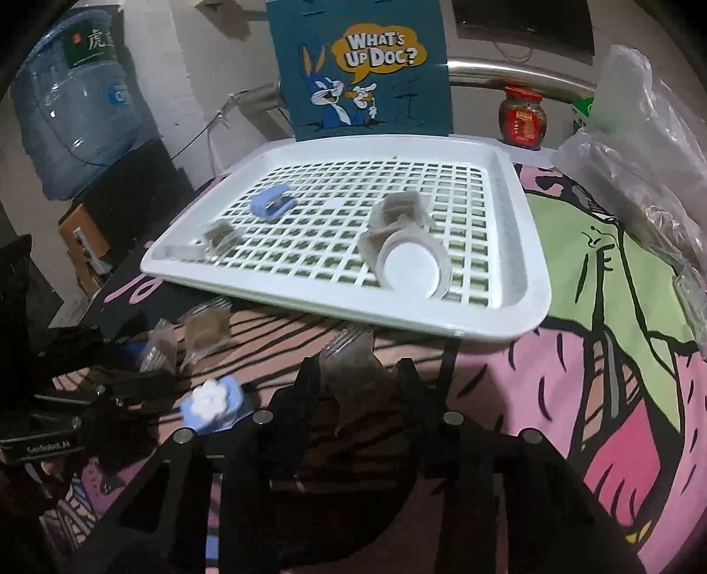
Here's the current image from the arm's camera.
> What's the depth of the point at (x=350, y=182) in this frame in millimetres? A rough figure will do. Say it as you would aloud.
two hundred sixty millimetres
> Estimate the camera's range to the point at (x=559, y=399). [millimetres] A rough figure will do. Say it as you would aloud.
one hundred two millimetres
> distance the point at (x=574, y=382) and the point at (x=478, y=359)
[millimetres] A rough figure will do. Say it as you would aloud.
fifty-nine millimetres
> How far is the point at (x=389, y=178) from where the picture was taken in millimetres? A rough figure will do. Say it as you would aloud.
two hundred fifty-one millimetres
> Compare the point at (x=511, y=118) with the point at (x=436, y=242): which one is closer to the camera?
the point at (x=436, y=242)
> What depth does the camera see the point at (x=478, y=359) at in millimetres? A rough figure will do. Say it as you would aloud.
one hundred twenty-eight millimetres
